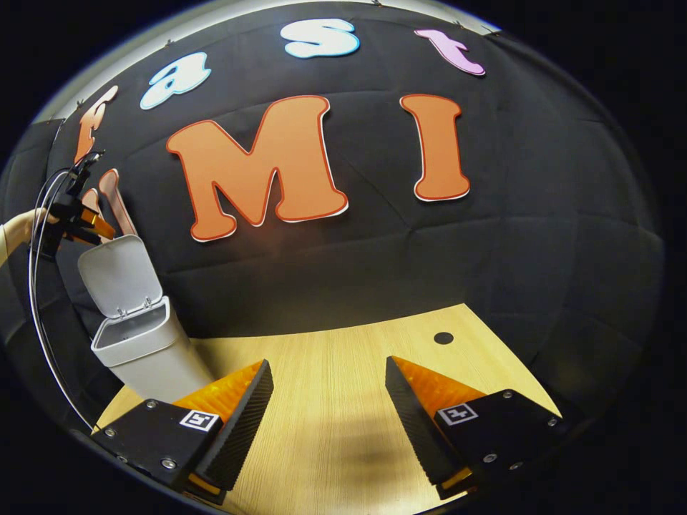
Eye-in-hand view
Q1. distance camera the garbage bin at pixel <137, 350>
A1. 25.6 cm

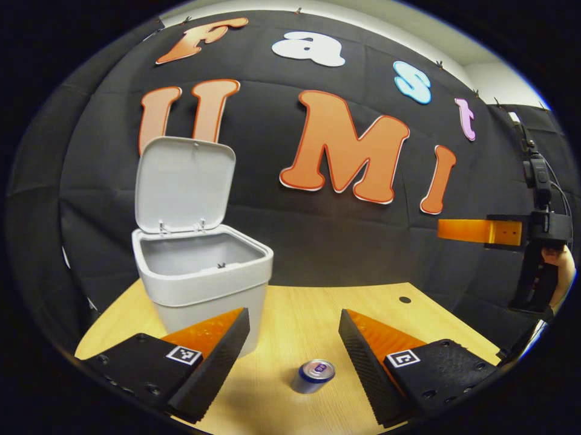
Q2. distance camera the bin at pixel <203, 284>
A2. 21.3 cm

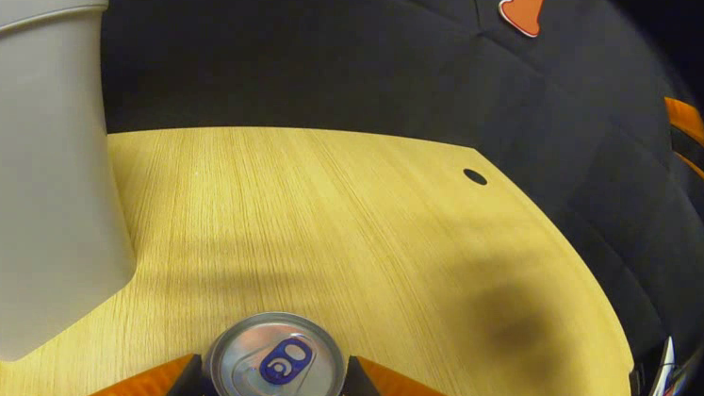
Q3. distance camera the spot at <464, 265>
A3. 35.5 cm

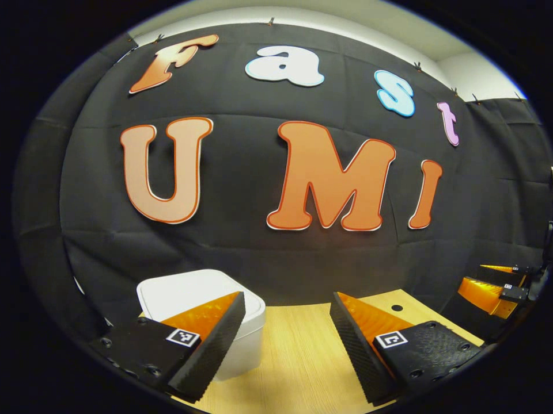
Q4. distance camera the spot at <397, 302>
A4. 60.6 cm

